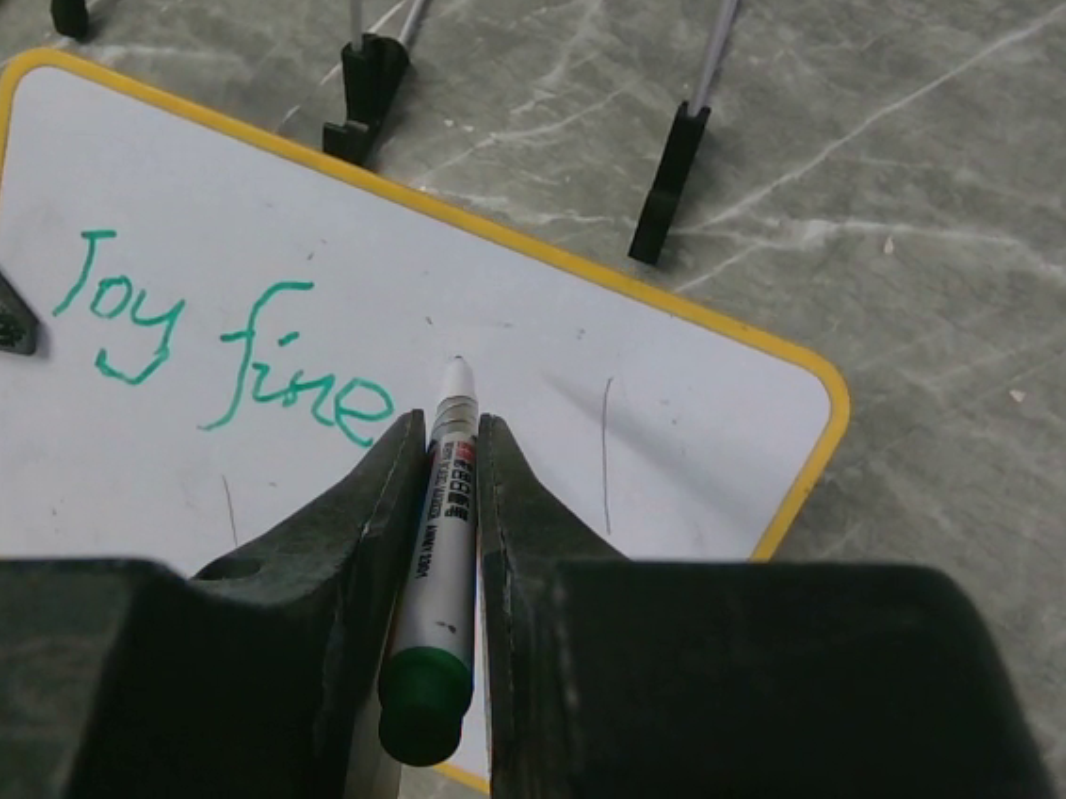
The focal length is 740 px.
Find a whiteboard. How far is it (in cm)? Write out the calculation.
Location: (247, 300)
Endpoints: (30, 304), (847, 416)
Apparent size = √((847 − 30)² + (416 − 304)²) = 825 px
Physical size ≈ 28.3 cm
Distance from the camera = focal length × physical size / apparent size = 740 × 28.3 / 825 = 25.4 cm
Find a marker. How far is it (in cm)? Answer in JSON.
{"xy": [428, 668], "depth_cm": 7.9}
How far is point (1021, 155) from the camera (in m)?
0.310
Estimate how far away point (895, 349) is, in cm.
30.5
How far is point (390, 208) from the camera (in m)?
0.237
